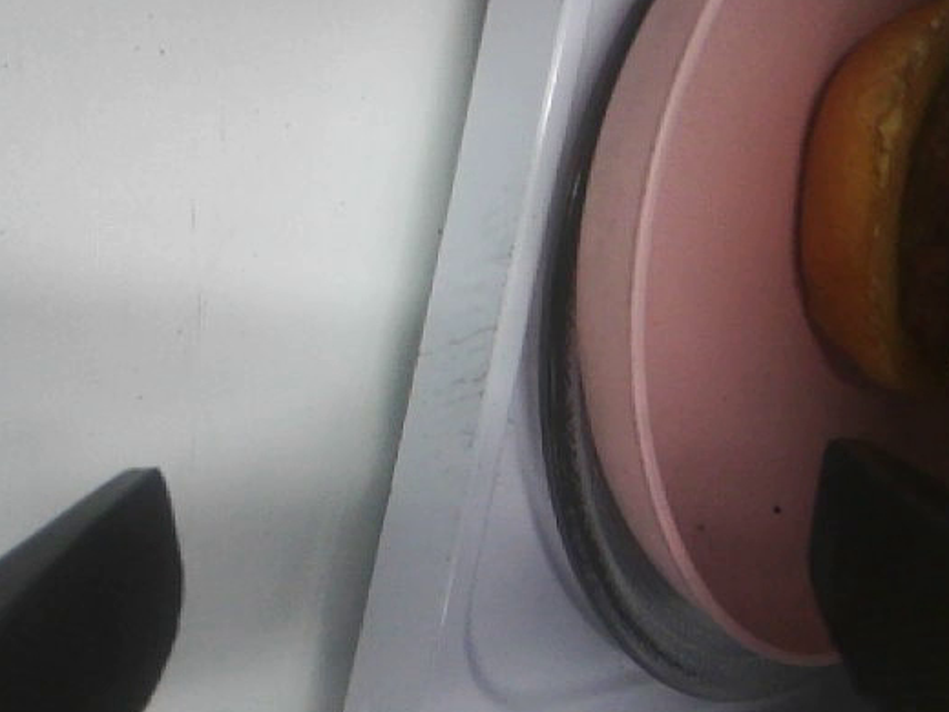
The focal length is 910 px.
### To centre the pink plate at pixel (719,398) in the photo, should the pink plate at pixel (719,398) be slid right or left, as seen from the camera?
left

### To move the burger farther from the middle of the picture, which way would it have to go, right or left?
right

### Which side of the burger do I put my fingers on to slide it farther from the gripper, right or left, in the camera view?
left

